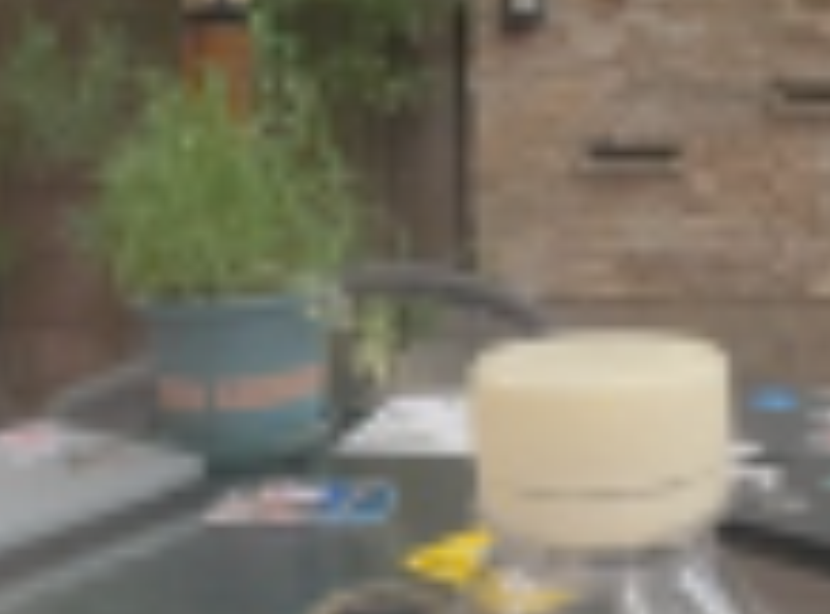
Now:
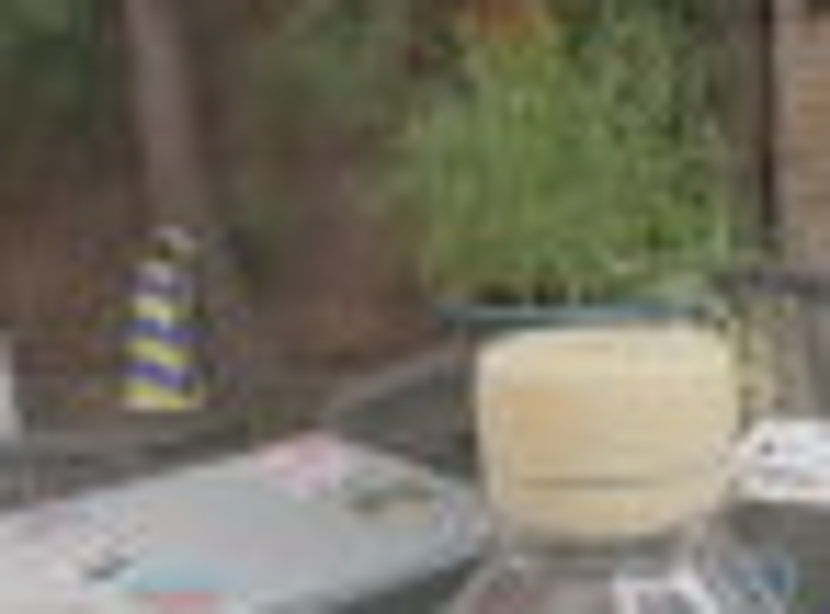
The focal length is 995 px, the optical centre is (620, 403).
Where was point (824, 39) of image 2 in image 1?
[518, 65]
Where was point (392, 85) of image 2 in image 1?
[106, 119]
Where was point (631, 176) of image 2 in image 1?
[275, 197]
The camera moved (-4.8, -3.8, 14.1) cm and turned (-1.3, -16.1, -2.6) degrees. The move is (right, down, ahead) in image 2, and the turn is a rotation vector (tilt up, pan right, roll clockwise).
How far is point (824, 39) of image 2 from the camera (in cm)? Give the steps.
Same point in image 1: (518, 65)
Lens distortion: too large to triangulate
Estimated depth ~ 302.7 cm
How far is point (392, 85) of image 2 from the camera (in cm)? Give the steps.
Same point in image 1: (106, 119)
Lens distortion: too large to triangulate
Estimated depth ~ 269.7 cm
